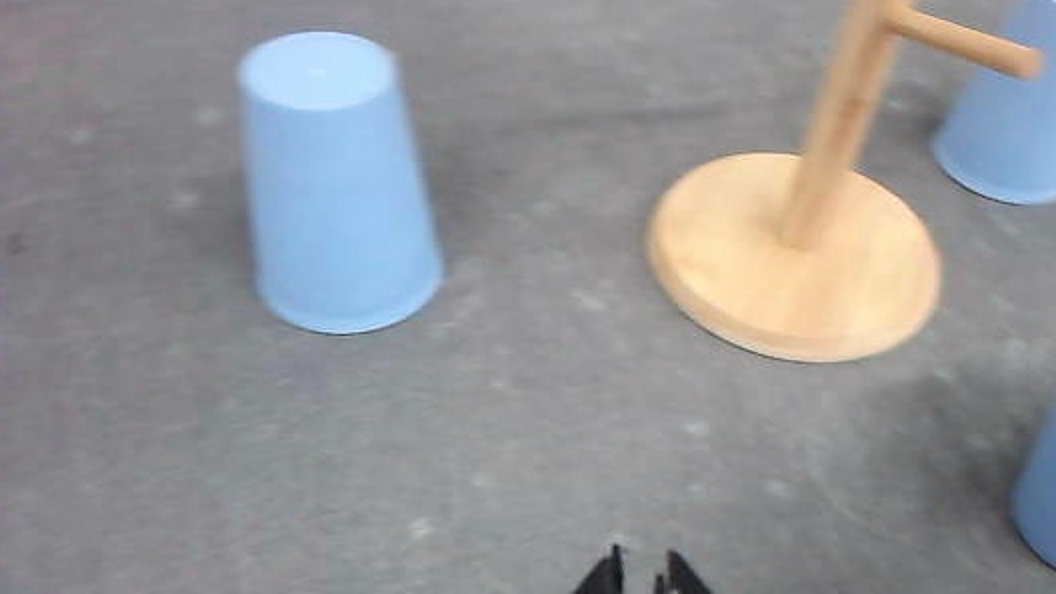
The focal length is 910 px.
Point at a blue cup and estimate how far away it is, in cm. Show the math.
Position in the image: (341, 219)
Endpoints: (324, 32), (355, 331)
Size in the image = √((355 − 324)² + (331 − 32)²) = 301 px
True size ≈ 12.7 cm
Distance from the camera = focal length × true size ÷ size in the image = 910 × 12.7 ÷ 301 = 38.4 cm
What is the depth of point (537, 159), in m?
0.516
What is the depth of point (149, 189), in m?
0.467
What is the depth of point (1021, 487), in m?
0.376
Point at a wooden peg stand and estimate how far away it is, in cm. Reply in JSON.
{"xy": [785, 251], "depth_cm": 46.3}
